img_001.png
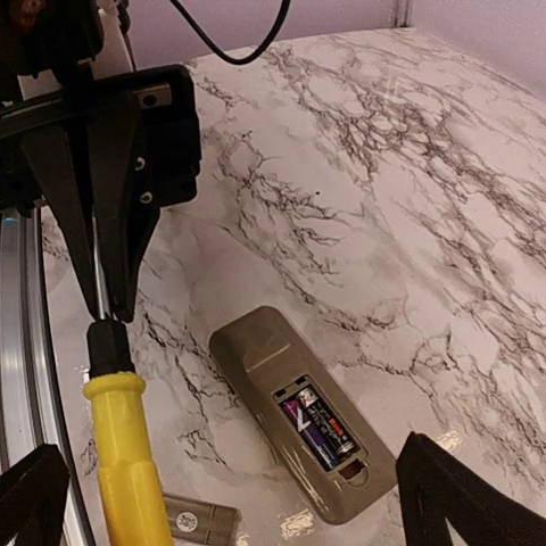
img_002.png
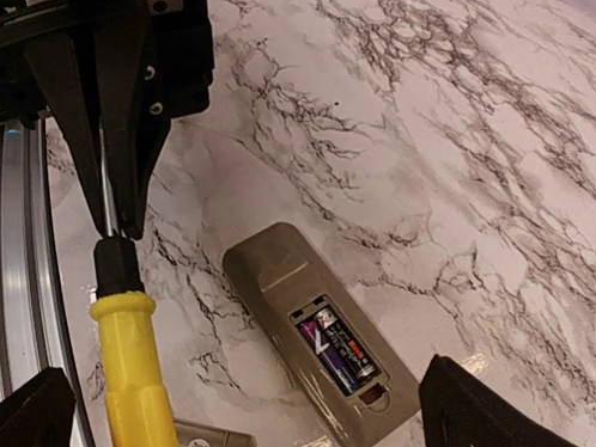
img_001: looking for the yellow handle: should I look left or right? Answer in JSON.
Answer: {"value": "left"}
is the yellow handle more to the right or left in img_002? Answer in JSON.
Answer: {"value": "left"}
